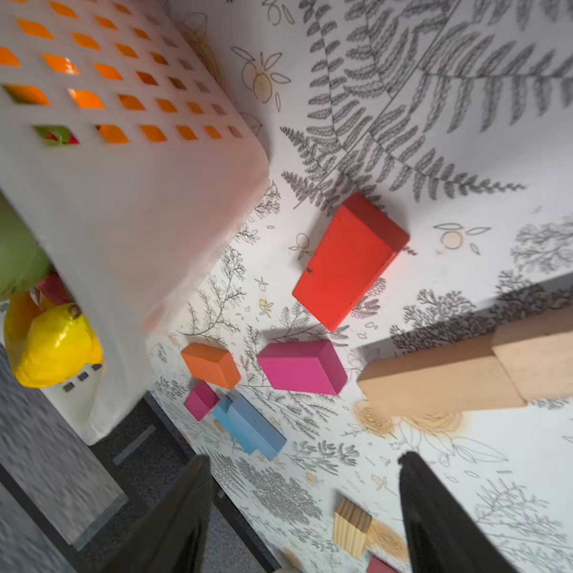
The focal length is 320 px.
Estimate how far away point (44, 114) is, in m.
0.072
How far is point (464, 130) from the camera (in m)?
0.108
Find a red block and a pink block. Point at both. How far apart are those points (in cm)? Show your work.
Red block: at (362, 241), depth ≈ 13.4 cm
Pink block: at (302, 366), depth ≈ 20.2 cm
Offset in the image plane ≈ 6.9 cm
Depth offset = 20.2 - 13.4 = 6.8 cm
Straight-line distance = √(offset in the image plane² + depth offset²) = √(6.9² + 6.8²) = 9.7 cm
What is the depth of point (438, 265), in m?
0.136
